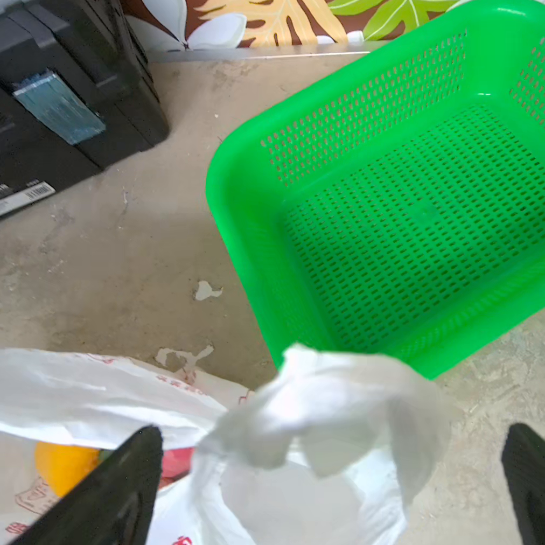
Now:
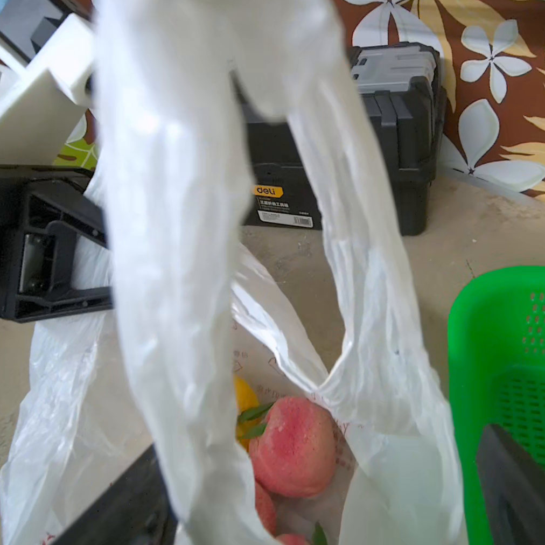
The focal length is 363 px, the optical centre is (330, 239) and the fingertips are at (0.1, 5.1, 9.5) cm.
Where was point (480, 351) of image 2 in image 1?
[252, 212]
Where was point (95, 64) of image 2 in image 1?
out of view
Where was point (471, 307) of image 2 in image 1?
[222, 184]
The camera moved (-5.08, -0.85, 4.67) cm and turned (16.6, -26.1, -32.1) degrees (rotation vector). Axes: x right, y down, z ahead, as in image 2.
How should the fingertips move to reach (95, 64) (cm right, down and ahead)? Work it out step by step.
Same point in image 1: out of view, so can't triangulate
Depth ≈ 16.2 cm
Right of the camera ≈ -10.5 cm
Down from the camera ≈ -7.3 cm
From the fingertips = (right, down, depth) - fingertips = (-10.5, -7.3, 16.2) - (0.1, 5.1, 9.5) = (-10.6, -12.4, 6.7) cm
Would closing now pinch that exact spot? no
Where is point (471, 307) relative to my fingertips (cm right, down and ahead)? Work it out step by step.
Same point in image 1: (222, 184)
Lens distortion: small
Corrected for the turn = (222, 184) rotated by (-16.6, 26.1, 32.1) degrees = (399, 284)
Disparity in x = 399 - 471 = -72 px
Pixels from centre = 399 - 330 = 69 px
Depth = (focal length × move right - pixels from centre × move ahead) / disparity = (363 × (-5.08) - 69 × 4.67) / (-72) = (-1844.04 - 322.23) / (-72) = -2166.27 / (-72) = 30.1 cm
Right of the camera ≈ 11.7 cm
Down from the camera ≈ 5.2 cm
From the fingertips = (right, down, depth) - fingertips = (11.7, 5.2, 30.1) - (0.1, 5.1, 9.5) = (11.6, 0.1, 20.6) cm
Would closing now pinch that exact spot? no
